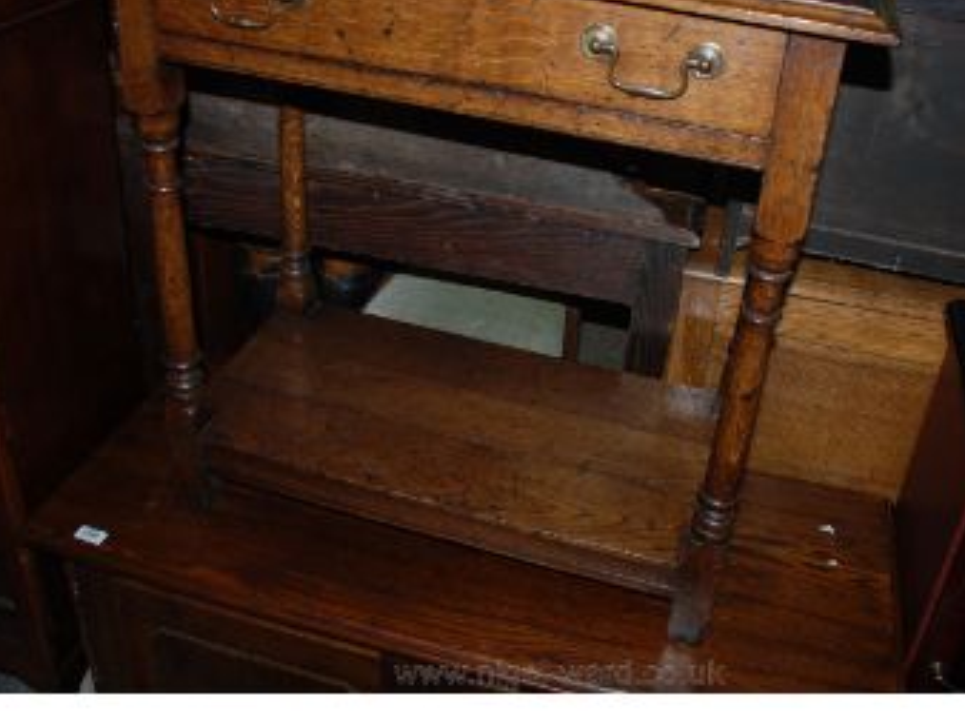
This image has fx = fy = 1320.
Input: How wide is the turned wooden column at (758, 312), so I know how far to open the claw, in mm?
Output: 42 millimetres
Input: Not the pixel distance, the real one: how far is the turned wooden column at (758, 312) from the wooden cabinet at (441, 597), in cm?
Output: 58 centimetres
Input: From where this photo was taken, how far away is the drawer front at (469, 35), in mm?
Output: 1302 millimetres
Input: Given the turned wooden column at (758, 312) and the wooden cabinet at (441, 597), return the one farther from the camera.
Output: the wooden cabinet
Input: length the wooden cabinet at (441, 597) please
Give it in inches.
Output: 42 inches
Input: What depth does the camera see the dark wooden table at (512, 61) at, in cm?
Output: 130 centimetres
